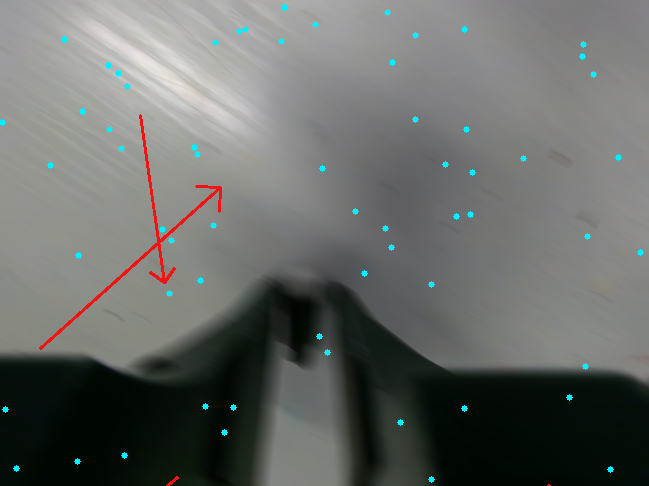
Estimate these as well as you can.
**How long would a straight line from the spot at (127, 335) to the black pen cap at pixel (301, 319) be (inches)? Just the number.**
3.0

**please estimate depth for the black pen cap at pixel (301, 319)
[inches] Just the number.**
5.7

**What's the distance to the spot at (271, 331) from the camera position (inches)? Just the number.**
5.5

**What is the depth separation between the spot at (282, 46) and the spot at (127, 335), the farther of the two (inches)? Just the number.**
2.0

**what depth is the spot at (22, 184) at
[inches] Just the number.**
5.3

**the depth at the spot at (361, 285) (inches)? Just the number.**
5.9

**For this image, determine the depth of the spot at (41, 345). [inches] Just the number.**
6.6

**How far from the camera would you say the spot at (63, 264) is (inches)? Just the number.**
5.8

